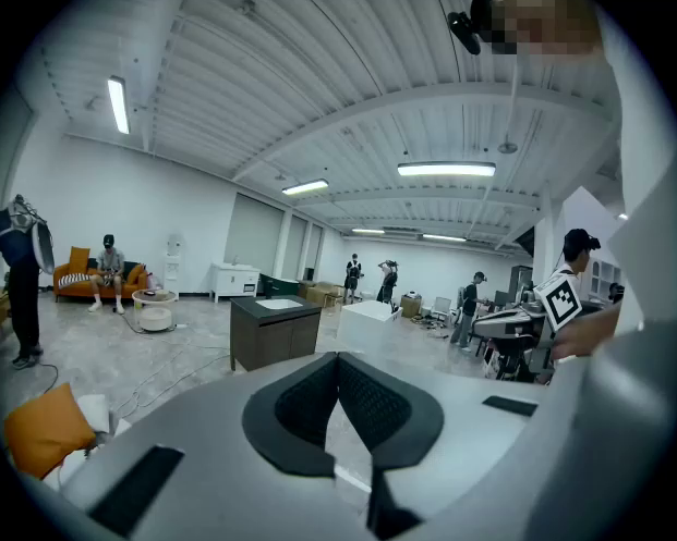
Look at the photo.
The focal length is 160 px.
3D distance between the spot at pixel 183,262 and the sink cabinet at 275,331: 3.09m
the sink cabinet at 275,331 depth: 1.23m
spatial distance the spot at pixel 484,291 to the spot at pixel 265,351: 6.20m
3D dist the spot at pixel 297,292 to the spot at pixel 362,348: 3.01m
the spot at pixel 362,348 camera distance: 2.34m
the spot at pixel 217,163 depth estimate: 2.68m
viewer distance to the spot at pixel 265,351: 1.17m
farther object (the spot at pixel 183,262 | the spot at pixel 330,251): the spot at pixel 330,251
